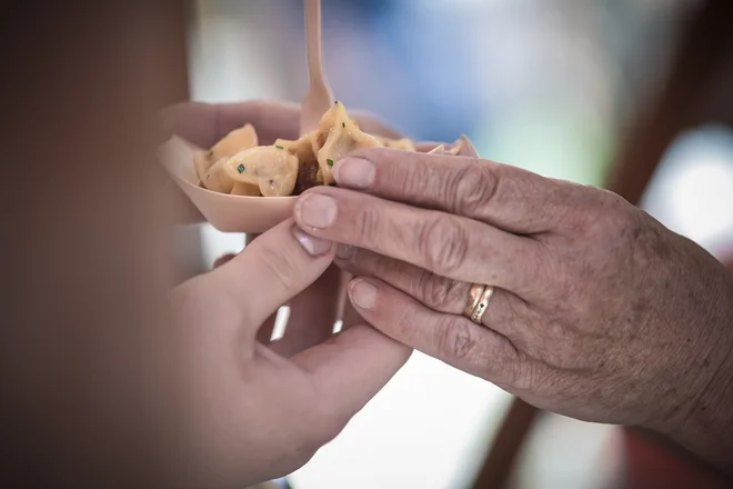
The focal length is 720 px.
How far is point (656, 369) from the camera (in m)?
0.253
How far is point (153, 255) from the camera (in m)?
0.109
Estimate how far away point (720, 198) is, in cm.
33.8
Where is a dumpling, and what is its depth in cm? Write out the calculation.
Pixel: (338, 139)
Endpoints: (321, 176), (349, 118)
Span in pixels = √((349 − 321)² + (176 − 118)²) = 64 px
Actual span ≈ 2.2 cm
Depth = focal length × actual span ÷ span in pixels = 720 × 2.2 ÷ 64 = 24.8 cm
